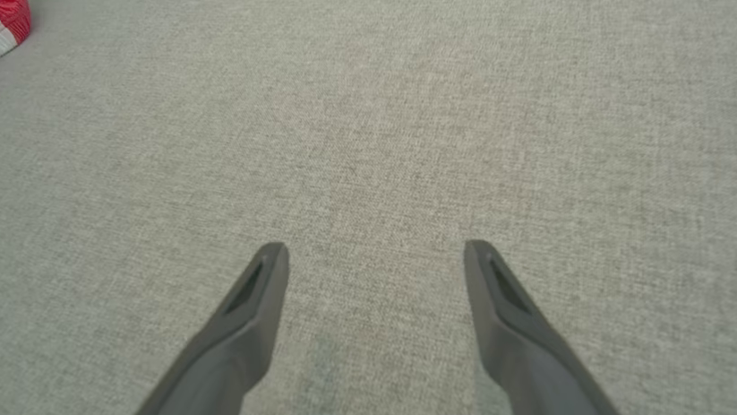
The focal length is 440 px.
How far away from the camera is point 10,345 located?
15.6 centimetres

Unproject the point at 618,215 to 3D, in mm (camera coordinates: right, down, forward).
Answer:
(77, 3, 136)

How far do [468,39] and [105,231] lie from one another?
178mm

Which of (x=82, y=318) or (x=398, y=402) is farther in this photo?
(x=82, y=318)

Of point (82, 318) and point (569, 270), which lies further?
point (82, 318)

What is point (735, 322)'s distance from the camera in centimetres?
11.2

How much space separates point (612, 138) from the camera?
154 mm

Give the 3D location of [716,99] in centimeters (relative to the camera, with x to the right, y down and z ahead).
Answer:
(12.4, -3.8, 15.7)

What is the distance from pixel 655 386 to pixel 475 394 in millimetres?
44

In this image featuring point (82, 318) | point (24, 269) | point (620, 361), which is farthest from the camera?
point (24, 269)

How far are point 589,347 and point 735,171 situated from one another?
7.8 centimetres

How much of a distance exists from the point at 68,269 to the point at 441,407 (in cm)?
15.1

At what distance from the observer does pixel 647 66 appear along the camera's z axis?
0.569 feet

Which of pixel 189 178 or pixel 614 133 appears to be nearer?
pixel 614 133

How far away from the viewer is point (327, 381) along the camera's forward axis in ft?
0.41

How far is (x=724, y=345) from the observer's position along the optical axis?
0.11m

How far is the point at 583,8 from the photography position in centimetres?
20.6

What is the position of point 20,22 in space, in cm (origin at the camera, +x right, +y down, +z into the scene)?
(-25.7, -13.7, 31.4)

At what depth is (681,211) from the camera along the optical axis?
0.13 metres

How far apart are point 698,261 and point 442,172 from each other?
80 mm

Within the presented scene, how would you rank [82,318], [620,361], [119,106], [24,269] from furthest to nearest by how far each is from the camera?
[119,106]
[24,269]
[82,318]
[620,361]

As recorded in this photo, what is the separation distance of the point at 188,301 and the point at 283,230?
4.0 centimetres

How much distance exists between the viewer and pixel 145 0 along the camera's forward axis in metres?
0.31
